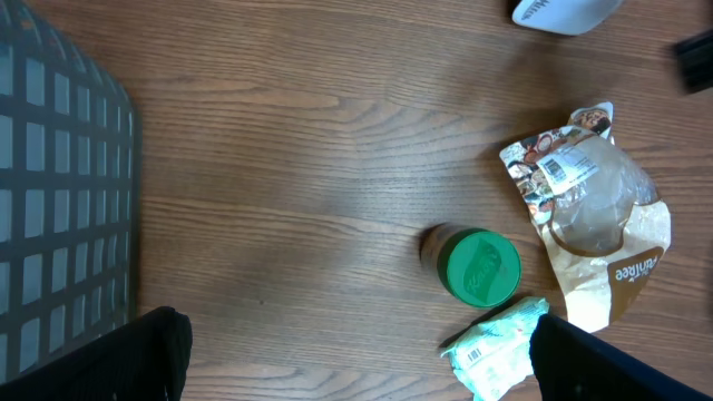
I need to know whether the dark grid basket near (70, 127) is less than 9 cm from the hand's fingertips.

no

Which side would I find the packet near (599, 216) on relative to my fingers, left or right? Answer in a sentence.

In this image, the packet near (599, 216) sits on the gripper's right.

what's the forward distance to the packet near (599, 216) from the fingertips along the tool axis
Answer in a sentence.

Looking down the gripper's axis, the fingertips are behind the packet near (599, 216) by 245 mm.

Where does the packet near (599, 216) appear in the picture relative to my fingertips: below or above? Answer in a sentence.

In the picture, the packet near (599, 216) is above the fingertips.

